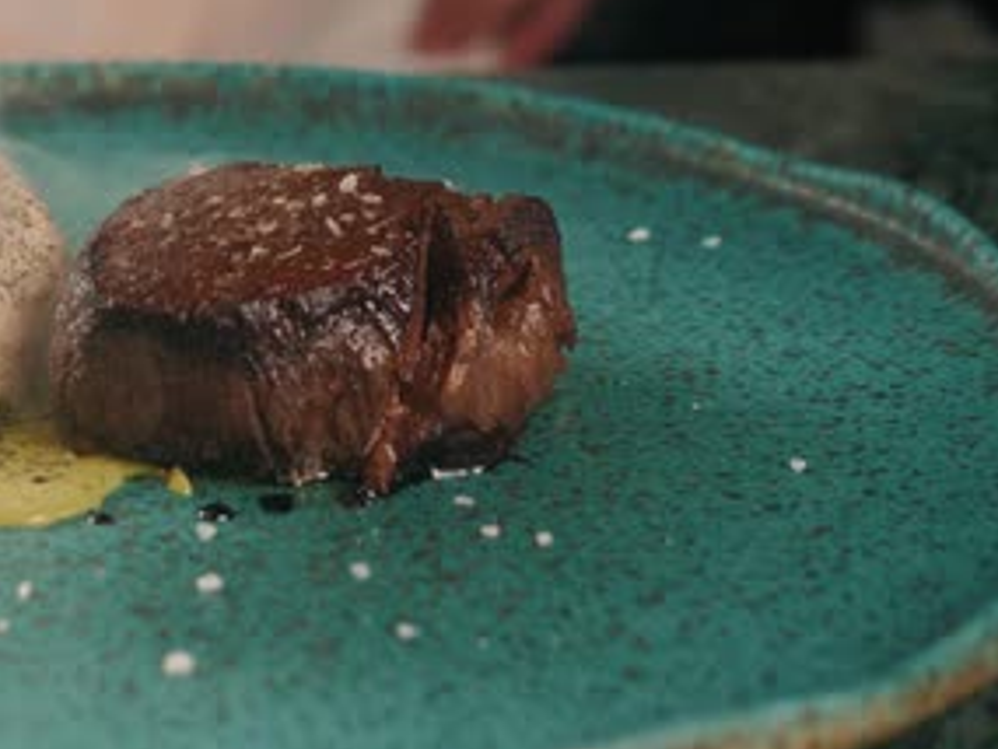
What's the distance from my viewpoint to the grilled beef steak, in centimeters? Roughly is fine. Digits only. 49
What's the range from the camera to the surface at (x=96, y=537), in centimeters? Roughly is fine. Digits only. 47
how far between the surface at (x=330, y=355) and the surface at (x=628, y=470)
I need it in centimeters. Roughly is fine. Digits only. 5
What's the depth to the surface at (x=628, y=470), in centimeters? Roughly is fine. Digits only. 48
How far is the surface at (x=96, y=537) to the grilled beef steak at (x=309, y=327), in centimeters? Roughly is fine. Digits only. 5
